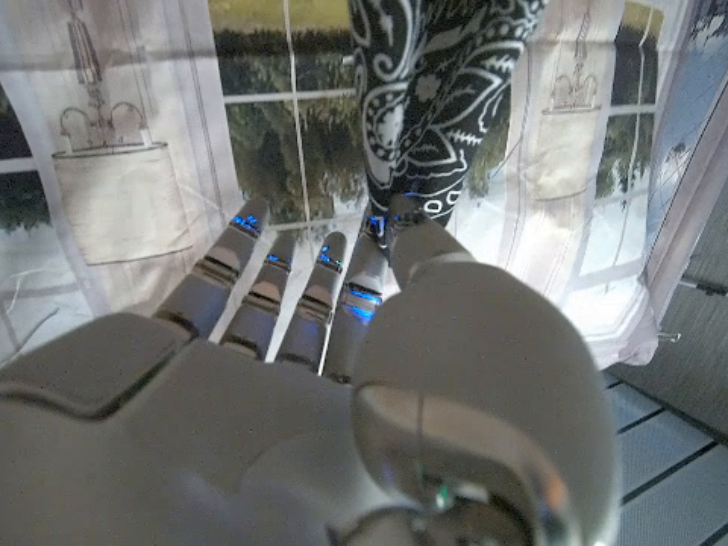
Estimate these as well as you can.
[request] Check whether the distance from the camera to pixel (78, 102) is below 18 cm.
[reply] no
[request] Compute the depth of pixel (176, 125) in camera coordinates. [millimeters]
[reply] 330
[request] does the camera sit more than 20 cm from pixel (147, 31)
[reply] yes
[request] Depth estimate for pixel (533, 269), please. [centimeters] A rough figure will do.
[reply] 55
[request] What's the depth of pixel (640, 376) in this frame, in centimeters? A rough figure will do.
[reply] 176
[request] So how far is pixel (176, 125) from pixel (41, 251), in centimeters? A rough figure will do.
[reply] 19
